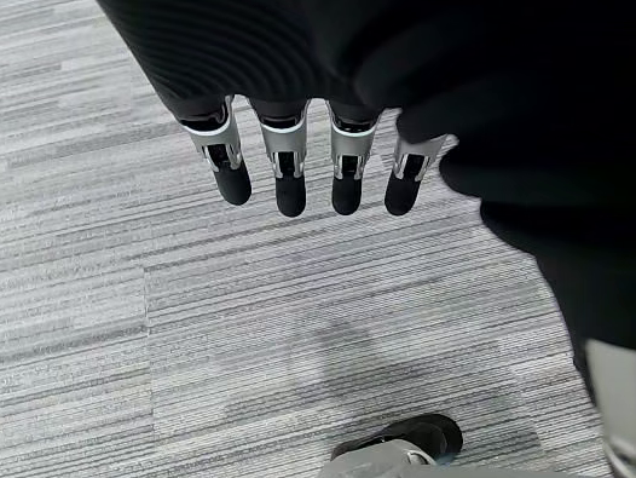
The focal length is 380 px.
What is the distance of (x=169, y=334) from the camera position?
0.561 meters

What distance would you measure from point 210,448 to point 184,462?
0.040m

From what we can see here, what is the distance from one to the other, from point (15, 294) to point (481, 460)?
0.738 m

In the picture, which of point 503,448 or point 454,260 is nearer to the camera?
point 503,448

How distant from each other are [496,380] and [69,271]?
67.8 cm

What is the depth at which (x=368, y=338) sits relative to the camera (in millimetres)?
554

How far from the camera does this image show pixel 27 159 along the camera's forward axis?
0.705 metres

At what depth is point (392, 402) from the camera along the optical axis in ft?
1.688

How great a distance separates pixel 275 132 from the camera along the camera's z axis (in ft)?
0.493

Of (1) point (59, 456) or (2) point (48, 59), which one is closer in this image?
(1) point (59, 456)

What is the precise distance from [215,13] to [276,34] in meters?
0.011

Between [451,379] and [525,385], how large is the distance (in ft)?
0.337

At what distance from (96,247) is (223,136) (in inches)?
23.46

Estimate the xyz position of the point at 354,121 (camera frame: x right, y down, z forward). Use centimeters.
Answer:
(1.4, -4.3, 14.7)

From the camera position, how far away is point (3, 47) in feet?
2.732

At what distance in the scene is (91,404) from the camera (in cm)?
52.0

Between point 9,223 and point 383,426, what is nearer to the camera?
point 383,426

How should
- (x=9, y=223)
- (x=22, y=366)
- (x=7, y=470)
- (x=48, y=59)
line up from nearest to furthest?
(x=7, y=470) → (x=22, y=366) → (x=9, y=223) → (x=48, y=59)

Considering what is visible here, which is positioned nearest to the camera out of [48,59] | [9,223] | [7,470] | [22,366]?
[7,470]

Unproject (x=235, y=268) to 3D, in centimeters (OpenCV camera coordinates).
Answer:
(-13.3, 4.7, 60.6)

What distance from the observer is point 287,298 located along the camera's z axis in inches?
22.94

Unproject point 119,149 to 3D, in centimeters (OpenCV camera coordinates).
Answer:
(-36.2, -16.1, 71.0)

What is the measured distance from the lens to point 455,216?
0.640 m
